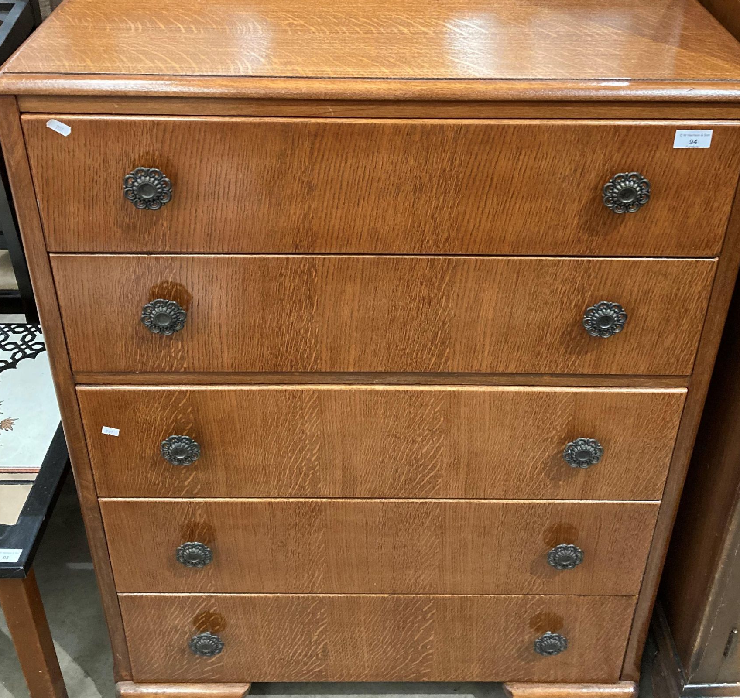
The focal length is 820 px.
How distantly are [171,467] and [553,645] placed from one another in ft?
2.12

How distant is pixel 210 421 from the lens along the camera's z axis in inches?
41.0

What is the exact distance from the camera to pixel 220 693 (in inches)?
52.1

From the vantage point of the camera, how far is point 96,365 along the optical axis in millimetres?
992

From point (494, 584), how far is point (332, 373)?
0.44 metres

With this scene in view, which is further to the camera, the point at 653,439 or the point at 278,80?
the point at 653,439

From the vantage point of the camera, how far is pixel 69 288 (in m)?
0.93

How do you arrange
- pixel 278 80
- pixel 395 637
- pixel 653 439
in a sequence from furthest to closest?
pixel 395 637 > pixel 653 439 > pixel 278 80

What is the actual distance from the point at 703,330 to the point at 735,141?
0.24 meters

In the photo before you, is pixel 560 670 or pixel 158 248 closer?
pixel 158 248

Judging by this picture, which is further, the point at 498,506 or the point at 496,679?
the point at 496,679

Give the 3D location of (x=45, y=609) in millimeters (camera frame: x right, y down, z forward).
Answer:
(-610, 490, 1547)

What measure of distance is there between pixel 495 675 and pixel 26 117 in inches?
41.8

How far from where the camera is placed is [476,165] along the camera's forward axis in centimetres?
85

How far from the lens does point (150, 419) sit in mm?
1037

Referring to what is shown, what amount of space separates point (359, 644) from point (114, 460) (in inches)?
19.4

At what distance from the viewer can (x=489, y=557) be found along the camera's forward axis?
3.86ft

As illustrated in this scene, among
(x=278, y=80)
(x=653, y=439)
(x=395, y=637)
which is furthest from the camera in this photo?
(x=395, y=637)

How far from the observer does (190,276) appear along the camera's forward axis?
92 centimetres

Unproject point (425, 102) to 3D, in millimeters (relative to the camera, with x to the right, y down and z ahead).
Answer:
(55, -247, 815)

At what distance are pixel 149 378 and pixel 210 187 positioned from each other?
0.27 meters

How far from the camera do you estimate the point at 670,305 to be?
0.95 meters

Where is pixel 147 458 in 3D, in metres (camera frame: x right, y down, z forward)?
(-0.29, 0.14, 1.07)
